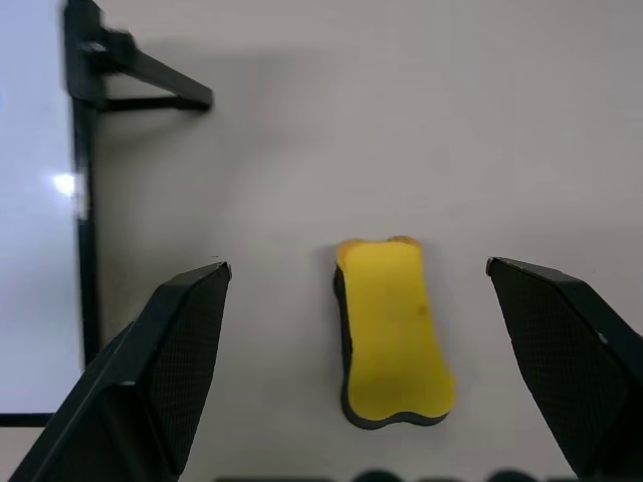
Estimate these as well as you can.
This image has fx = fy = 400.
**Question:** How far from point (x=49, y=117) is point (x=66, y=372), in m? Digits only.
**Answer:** 0.090

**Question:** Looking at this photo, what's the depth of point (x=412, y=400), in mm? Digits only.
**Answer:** 151

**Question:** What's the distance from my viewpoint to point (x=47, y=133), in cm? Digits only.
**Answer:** 13.8

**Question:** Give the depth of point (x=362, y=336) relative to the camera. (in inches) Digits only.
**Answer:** 6.2

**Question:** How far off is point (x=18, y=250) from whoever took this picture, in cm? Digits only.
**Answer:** 13.9

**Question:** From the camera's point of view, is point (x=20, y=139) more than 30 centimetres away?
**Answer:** no

